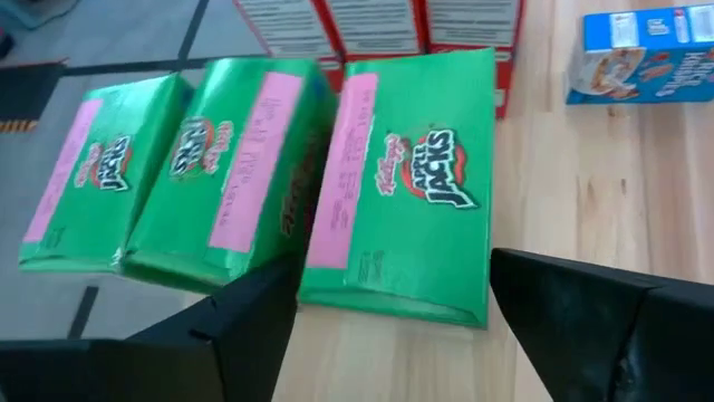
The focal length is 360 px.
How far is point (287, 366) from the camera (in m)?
0.354
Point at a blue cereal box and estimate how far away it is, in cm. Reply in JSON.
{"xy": [643, 55], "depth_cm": 29.7}
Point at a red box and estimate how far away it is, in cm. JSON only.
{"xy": [472, 24], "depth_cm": 15.7}
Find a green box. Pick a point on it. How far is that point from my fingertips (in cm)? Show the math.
Where the fingertips would meet: pixel (394, 267), depth ≈ 11.0 cm
Green box: pixel (224, 219), depth ≈ 10.1 cm
Forward = object depth - fingertip depth = 10.1 - 11.0 = -0.9 cm
Right of the fingertips ≈ -4.8 cm
Down from the fingertips ≈ -1.5 cm
Straight-line distance = sqrt(forward^2 + right^2 + down^2) = sqrt((-0.9)^2 + (-4.8)^2 + (-1.5)^2) = 5.1 cm
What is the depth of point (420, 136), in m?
0.095
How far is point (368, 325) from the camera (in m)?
0.347
